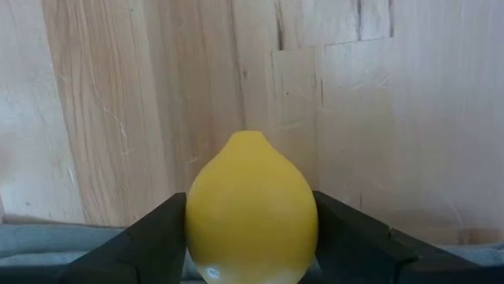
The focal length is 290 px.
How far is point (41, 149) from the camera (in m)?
0.13
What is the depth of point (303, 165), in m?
0.11
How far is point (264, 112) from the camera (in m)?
0.11
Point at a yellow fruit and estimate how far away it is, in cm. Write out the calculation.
Location: (251, 210)
Opposite edges: (199, 173), (302, 276)
Size in pixels = √((302 - 199)² + (276 - 173)²) = 146 px
True size ≈ 4.3 cm
Distance from the camera = focal length · true size / size in pixels = 290 · 4.3 / 146 = 8.5 cm
